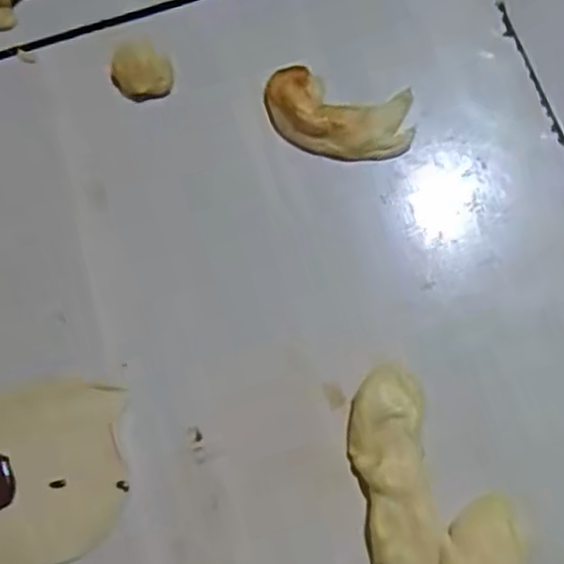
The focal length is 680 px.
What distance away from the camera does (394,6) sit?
50.4cm

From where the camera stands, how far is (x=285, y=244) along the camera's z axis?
2.251 ft

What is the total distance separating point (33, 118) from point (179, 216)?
5.96 inches

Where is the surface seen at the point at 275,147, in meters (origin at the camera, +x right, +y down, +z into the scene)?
(-0.003, -0.120, 0.618)

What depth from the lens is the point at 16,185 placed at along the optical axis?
60.8 cm

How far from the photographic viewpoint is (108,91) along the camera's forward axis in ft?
1.789

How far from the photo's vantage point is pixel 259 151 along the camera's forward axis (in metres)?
0.620

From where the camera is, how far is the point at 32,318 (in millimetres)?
690

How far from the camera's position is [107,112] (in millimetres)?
563

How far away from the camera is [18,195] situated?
61.5 centimetres

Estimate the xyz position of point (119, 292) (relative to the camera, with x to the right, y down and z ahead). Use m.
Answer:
(-0.154, 0.011, 0.696)

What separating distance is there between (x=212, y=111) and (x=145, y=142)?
0.209ft

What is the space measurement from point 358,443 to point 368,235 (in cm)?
34.3

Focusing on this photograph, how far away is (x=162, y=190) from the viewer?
2.081 feet

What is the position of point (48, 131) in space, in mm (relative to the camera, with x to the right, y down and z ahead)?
(-180, -118, 570)

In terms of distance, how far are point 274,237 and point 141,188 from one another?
0.133 m
